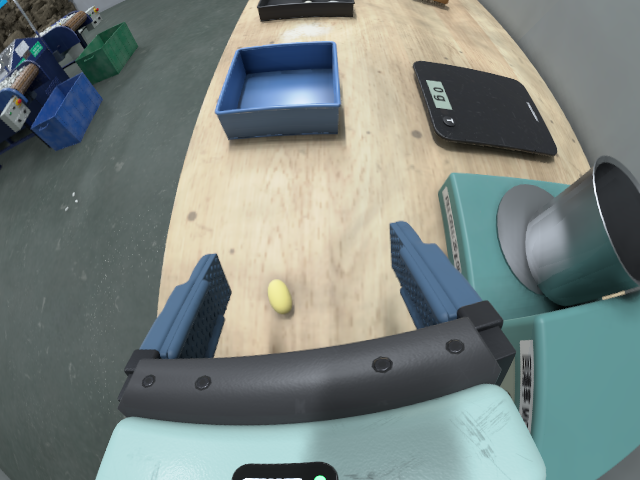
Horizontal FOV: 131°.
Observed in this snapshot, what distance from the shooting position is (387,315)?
25.4 cm

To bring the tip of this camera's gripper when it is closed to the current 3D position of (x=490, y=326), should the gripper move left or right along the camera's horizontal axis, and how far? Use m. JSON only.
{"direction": "right", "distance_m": 0.058}

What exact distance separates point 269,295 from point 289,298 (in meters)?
0.018

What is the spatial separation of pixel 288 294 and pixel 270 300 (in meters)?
0.017

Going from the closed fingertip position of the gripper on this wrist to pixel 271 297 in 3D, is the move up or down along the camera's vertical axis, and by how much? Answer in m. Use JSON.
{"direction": "down", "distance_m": 0.041}

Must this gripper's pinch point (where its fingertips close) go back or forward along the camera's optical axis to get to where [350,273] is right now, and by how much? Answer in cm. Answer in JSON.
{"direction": "forward", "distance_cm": 11.6}

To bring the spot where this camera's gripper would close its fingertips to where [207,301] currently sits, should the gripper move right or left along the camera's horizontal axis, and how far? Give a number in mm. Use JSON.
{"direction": "left", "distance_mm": 46}

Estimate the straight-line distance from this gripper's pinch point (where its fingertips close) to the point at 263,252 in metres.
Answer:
0.135

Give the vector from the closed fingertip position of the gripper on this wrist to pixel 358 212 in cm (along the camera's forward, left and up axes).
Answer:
(13.7, -4.8, 4.0)

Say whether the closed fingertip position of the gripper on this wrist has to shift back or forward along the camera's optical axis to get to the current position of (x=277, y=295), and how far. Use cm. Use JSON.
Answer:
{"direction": "forward", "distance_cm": 9.1}

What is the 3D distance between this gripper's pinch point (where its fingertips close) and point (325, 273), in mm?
120

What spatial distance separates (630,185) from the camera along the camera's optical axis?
0.449 ft

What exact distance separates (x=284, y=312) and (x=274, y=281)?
30 mm

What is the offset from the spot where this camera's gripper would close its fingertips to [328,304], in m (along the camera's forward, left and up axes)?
(0.107, -0.016, -0.050)

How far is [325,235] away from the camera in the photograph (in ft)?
0.928

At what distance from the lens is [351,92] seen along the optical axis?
0.352 metres

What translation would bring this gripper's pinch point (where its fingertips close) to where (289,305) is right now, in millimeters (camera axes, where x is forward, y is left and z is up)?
(93, 19, -48)

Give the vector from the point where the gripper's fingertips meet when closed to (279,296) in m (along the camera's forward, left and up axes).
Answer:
(0.091, 0.028, -0.039)

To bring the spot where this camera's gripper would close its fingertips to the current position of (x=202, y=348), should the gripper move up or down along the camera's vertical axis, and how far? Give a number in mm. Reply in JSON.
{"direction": "down", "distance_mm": 36}

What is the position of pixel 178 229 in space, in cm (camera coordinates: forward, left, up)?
(29.1, 16.2, 1.2)
